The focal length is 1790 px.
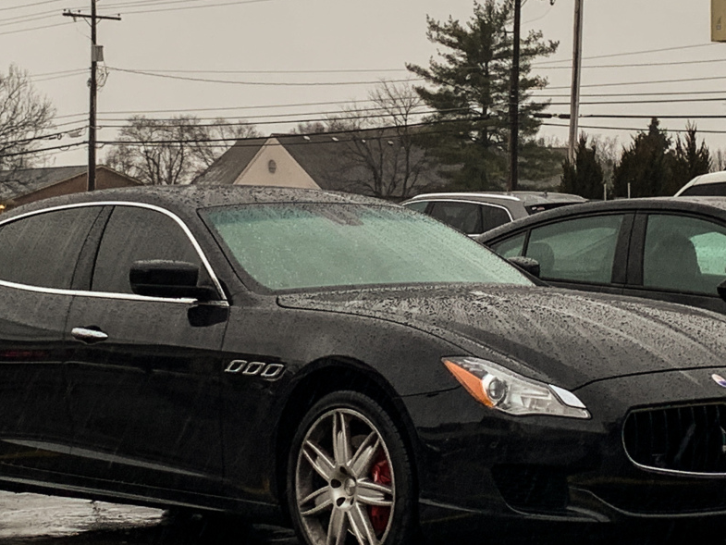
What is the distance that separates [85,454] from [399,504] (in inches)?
69.8

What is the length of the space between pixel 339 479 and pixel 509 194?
54.3ft

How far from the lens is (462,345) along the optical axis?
258 inches

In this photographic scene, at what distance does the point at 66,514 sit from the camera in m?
8.77

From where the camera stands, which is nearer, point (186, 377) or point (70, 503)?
point (186, 377)

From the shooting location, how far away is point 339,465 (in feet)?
22.1

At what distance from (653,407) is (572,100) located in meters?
44.2

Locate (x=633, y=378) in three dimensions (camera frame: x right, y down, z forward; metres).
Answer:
(0.98, 0.39, 6.49)

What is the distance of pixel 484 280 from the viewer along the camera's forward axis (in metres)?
7.81

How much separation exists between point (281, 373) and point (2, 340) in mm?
1793

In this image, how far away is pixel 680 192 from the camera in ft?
42.9

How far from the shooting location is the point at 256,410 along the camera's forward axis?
275 inches

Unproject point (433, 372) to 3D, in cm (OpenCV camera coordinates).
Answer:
(26, 36, 649)

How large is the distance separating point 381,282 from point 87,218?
155 cm

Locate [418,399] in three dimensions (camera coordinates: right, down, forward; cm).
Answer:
(20, 46, 648)

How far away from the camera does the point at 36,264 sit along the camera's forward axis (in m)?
8.29

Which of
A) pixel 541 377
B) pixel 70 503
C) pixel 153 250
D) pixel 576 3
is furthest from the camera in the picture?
pixel 576 3

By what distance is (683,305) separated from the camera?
7.94m

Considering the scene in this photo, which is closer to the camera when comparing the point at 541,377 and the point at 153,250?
the point at 541,377

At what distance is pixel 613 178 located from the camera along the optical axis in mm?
43853

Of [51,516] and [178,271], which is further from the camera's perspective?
[51,516]

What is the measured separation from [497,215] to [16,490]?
14.1 meters

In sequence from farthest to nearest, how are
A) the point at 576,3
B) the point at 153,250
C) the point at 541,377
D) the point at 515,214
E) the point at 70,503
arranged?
1. the point at 576,3
2. the point at 515,214
3. the point at 70,503
4. the point at 153,250
5. the point at 541,377
